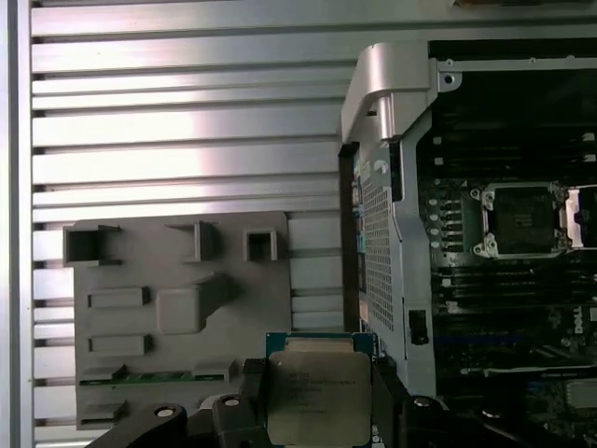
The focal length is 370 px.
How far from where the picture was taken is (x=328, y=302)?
37.9 centimetres

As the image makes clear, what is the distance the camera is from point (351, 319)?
361mm

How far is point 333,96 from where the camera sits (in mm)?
389

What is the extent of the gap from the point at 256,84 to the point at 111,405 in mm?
355

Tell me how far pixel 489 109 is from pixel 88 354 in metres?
0.436

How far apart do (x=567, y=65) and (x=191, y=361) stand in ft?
1.256

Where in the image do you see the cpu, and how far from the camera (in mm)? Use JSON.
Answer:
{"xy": [316, 397], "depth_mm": 150}

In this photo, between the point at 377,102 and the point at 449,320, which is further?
the point at 449,320

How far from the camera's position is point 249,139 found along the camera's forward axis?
0.388 m

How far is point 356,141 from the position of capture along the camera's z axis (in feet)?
1.070

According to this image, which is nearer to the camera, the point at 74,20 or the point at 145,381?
the point at 145,381

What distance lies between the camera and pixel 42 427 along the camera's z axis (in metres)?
0.371

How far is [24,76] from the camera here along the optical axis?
389 millimetres

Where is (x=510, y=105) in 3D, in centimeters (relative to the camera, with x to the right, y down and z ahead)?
(17.1, -9.8, 29.3)

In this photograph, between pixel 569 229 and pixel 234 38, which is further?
pixel 234 38

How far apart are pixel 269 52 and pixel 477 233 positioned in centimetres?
28.3

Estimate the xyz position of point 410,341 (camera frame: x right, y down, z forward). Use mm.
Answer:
(65, 64, 209)

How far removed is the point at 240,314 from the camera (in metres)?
0.372
